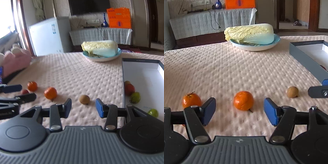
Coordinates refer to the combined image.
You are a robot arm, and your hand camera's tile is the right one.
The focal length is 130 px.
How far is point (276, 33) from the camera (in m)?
2.294
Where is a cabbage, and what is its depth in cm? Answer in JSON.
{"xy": [251, 33], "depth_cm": 48.4}
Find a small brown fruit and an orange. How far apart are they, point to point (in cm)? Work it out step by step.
Small brown fruit: pixel (292, 92), depth ~ 25.5 cm
Orange: pixel (243, 100), depth ~ 23.2 cm
Gap across the image ~ 10.4 cm
Depth gap = 25.5 - 23.2 = 2.3 cm
Distance = sqrt(gap across the image**2 + depth gap**2) = sqrt(10.4**2 + 2.3**2) = 10.7 cm
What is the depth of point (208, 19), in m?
1.662
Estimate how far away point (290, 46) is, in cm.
42.8
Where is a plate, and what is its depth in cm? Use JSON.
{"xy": [256, 47], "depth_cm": 45.1}
